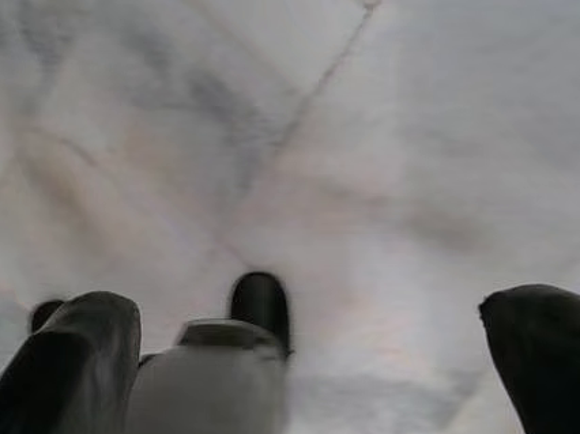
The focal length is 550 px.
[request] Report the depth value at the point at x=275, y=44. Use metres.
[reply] 0.622 m
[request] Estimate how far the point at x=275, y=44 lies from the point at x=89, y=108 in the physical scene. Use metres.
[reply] 0.230 m
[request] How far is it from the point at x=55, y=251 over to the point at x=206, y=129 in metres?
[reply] 0.235 m
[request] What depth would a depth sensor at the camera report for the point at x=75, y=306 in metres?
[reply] 0.087 m
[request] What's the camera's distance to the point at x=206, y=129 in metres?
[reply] 0.626 m
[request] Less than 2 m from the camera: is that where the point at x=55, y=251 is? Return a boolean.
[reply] true
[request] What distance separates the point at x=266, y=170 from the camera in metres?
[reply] 0.620 m
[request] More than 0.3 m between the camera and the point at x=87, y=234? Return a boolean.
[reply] true
